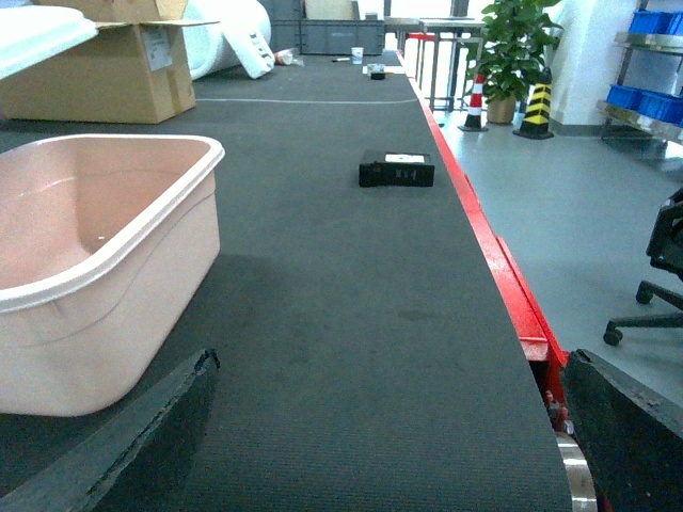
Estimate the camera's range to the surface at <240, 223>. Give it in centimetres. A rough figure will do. I'd say 65 centimetres.
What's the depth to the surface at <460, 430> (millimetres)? Close to 336 millimetres.
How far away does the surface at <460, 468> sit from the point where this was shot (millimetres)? Somewhere near 309 millimetres.
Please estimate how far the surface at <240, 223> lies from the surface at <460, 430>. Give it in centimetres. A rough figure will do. It comes to 45 centimetres.
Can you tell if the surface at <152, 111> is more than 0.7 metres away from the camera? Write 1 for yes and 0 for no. 1
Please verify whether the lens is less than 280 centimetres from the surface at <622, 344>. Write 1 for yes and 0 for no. 1
